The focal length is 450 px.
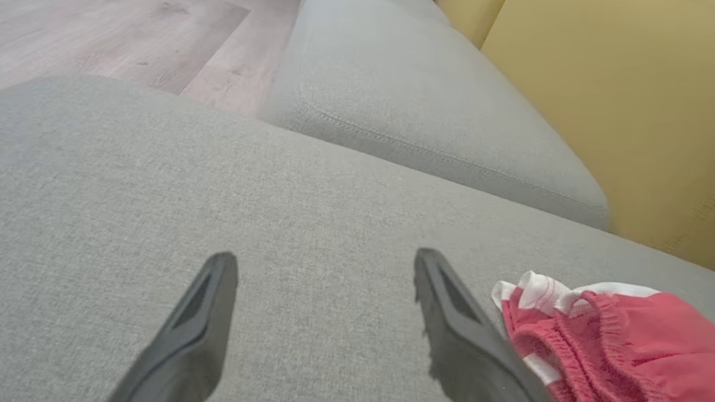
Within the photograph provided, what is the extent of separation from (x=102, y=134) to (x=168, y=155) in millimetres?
53

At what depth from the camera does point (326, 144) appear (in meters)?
0.46

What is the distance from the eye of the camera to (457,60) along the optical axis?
41.42 inches

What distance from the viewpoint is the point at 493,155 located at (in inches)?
26.79

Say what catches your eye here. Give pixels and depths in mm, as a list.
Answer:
- garment (654, 400): 217 mm

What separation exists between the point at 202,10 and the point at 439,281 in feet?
7.15

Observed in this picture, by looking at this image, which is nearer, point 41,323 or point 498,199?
point 41,323

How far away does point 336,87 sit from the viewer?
2.194 ft

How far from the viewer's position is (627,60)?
892mm

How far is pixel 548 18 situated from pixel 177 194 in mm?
1216

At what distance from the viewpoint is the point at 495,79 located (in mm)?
1054

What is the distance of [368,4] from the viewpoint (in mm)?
1301

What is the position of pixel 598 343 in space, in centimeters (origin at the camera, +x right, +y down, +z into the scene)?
(13.5, 8.0, 25.6)

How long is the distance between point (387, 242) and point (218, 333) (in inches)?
9.72

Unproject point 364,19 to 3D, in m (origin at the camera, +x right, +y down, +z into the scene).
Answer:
(0.015, -0.421, 1.070)

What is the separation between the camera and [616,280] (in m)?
0.40

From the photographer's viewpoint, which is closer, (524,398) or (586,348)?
(524,398)

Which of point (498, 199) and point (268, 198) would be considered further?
point (498, 199)
